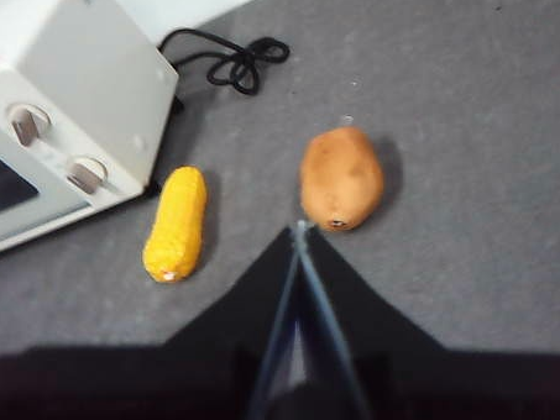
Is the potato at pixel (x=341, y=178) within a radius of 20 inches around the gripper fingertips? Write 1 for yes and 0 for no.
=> 1
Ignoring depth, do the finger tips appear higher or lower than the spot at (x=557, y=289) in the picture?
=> higher
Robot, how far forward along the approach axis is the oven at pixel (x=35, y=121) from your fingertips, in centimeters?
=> ~35.3 centimeters
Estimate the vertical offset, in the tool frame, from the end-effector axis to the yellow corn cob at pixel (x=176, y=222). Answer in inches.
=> 7.1 inches down
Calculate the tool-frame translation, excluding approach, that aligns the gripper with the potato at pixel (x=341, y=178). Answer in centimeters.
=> 2.8 centimeters to the right / 10.7 centimeters down
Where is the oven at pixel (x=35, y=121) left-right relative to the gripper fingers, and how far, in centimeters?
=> 23.8 centimeters to the left
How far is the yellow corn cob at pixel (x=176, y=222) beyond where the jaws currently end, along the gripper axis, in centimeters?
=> ~31.1 centimeters
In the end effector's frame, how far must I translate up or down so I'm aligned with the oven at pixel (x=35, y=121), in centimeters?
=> 10.0 centimeters down
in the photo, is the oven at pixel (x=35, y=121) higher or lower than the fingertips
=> higher
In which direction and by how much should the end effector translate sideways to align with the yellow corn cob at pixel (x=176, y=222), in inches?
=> 4.4 inches to the left
